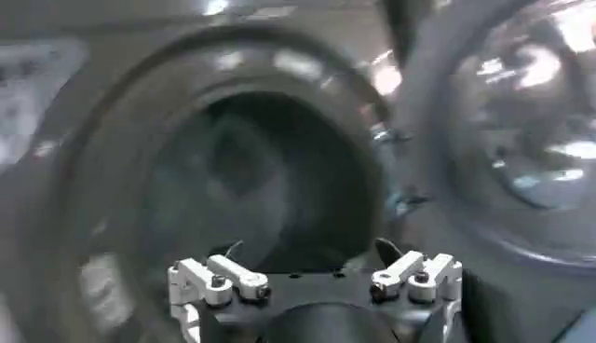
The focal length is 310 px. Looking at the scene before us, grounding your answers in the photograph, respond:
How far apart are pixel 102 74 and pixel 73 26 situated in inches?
2.33

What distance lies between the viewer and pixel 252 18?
1.385 feet

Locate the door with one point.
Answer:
[521, 121]

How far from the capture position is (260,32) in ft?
1.398

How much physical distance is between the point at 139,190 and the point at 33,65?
0.580 feet

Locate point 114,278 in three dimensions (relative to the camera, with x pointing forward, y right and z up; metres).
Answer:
(0.383, -0.232, -0.129)

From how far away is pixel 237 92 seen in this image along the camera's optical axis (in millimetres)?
439

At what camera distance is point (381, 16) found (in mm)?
553

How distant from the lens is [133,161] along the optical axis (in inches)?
15.31

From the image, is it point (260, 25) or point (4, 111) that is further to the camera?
point (260, 25)

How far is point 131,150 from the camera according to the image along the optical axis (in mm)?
386

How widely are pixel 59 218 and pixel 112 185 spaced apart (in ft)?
0.212

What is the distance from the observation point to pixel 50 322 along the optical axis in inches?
13.60

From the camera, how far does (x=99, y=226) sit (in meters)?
0.376

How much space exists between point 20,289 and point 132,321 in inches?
4.79

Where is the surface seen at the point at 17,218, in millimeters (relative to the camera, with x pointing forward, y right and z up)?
(340, -313, -48)
